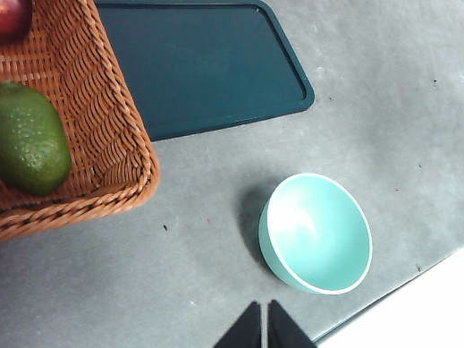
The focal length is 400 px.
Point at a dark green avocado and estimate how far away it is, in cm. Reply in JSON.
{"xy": [25, 136], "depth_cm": 27.6}
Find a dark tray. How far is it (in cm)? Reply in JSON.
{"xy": [200, 58], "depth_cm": 45.9}
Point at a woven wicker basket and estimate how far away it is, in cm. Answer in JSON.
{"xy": [107, 134], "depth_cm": 33.4}
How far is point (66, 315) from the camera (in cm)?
30.6
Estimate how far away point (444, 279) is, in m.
0.53
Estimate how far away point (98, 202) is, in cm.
28.3
